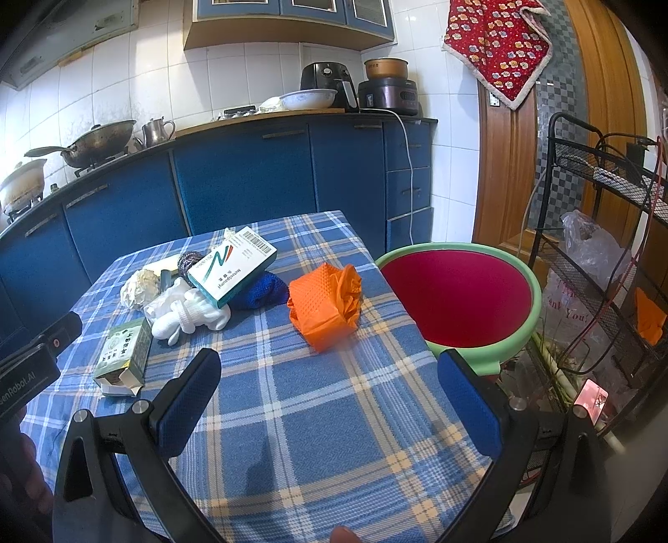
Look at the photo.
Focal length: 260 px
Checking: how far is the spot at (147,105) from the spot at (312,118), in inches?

31.5 inches

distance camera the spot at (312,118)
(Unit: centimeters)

76.9 centimeters

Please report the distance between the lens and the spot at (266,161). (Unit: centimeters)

75.0 centimeters

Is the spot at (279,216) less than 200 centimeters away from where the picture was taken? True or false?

True

